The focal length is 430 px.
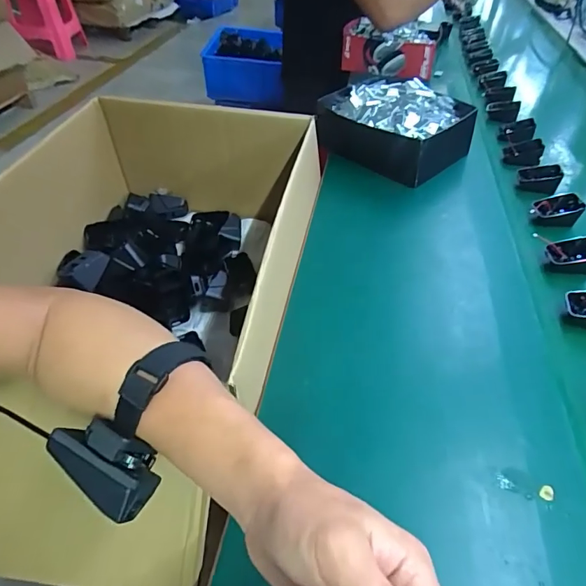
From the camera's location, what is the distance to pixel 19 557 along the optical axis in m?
0.385

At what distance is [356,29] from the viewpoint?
1055mm

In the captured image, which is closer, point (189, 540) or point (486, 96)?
point (189, 540)

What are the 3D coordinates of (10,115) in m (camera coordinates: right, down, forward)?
(-1.401, -0.896, 2.274)

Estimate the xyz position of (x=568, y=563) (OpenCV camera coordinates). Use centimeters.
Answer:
(21.2, 20.6, 31.0)

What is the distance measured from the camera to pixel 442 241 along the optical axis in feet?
1.903

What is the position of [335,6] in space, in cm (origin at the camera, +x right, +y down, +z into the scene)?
(13.4, -87.0, 126.1)

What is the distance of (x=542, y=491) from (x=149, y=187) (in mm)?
772

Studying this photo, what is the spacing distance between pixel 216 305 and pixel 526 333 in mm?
451

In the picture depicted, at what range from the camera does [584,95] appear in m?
1.399

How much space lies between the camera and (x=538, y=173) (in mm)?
682

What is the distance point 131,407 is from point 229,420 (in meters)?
0.066

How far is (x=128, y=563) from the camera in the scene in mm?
374

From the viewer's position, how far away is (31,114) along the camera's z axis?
240.5 centimetres

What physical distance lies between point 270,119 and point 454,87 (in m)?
0.647

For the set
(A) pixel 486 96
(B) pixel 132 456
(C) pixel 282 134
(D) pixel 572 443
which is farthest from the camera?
(A) pixel 486 96

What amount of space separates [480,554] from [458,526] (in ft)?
0.078

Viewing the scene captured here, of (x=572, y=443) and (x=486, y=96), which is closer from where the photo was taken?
(x=572, y=443)

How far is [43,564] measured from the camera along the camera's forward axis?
1.262 feet

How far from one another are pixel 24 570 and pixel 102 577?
0.065m

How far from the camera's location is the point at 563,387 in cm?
42.4

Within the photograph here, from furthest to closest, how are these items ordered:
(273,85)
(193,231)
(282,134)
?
(273,85)
(193,231)
(282,134)

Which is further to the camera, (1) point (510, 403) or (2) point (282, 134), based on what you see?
(2) point (282, 134)
